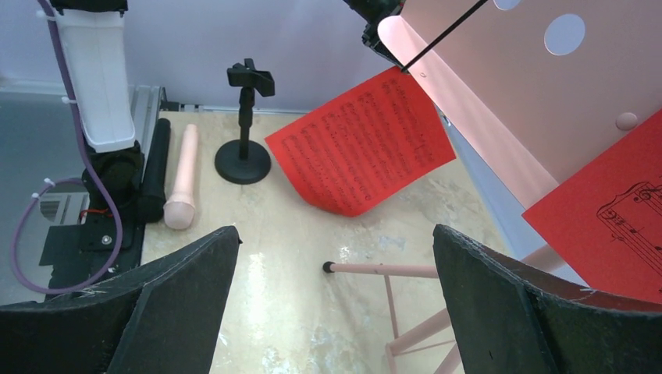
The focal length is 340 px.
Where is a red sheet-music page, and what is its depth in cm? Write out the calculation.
Location: (368, 142)
Endpoints: (335, 98), (390, 195)
Size in the image = √((390 − 335)² + (195 − 98)²) = 112 px
Real size ≈ 20.5 cm
Distance from the camera = focal length × real size / size in the image = 340 × 20.5 / 112 = 62.2 cm
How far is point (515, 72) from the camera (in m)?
0.20
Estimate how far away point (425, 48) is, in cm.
24.2
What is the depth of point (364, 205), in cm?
64.9
